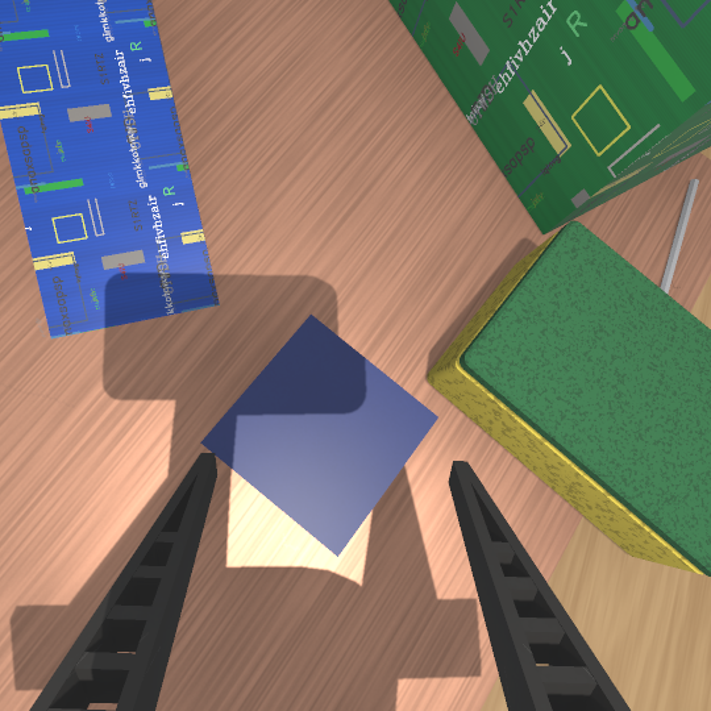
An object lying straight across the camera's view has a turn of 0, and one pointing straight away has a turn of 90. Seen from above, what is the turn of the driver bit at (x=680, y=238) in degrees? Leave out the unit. 67
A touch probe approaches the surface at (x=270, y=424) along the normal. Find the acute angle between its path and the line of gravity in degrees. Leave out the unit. 0
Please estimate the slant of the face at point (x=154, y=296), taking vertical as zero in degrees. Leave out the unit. 78
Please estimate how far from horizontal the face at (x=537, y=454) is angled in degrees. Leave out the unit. 90
